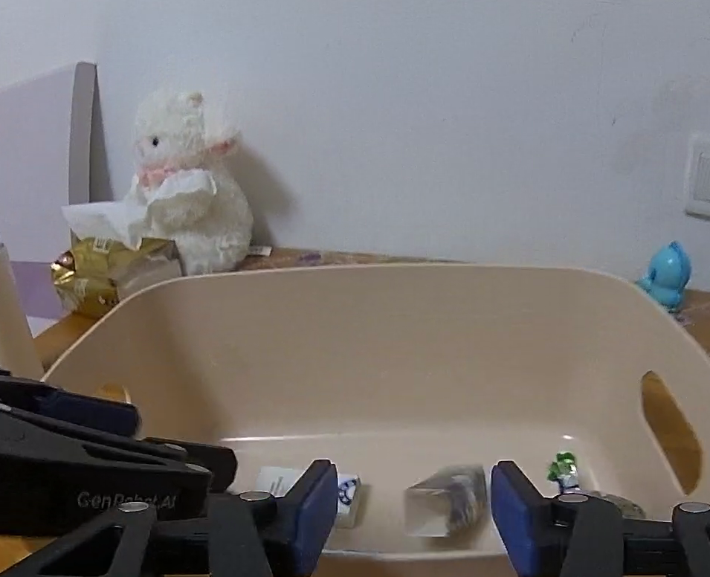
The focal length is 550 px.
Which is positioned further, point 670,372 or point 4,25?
point 4,25

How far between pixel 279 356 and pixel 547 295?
167 mm

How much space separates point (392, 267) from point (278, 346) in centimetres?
8.7

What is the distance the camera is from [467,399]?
1.108ft

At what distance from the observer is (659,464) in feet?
0.760

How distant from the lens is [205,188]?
603 mm

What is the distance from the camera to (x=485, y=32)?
1.734 feet

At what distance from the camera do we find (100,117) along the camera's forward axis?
74.8 cm

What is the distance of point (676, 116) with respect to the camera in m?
0.486

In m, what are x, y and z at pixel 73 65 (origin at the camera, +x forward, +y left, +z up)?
(0.688, 0.417, 0.329)

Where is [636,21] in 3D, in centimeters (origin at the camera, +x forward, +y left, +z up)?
(46.4, -27.1, 28.1)

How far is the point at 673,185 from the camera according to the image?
516 millimetres

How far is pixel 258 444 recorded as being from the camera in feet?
1.169

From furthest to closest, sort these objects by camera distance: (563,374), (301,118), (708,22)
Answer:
(301,118), (708,22), (563,374)

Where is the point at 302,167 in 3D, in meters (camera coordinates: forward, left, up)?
(0.669, 0.065, 0.148)

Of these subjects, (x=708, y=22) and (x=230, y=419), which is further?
(x=708, y=22)

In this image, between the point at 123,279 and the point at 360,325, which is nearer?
the point at 360,325

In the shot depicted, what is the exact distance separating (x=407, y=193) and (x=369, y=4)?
224mm

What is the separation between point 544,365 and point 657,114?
1.138 ft

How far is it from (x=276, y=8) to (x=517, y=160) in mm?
333

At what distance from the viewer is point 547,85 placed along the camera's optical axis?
1.734 ft

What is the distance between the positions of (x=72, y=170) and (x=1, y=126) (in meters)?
0.214

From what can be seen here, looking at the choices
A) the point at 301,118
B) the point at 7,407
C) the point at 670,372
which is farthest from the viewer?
the point at 301,118
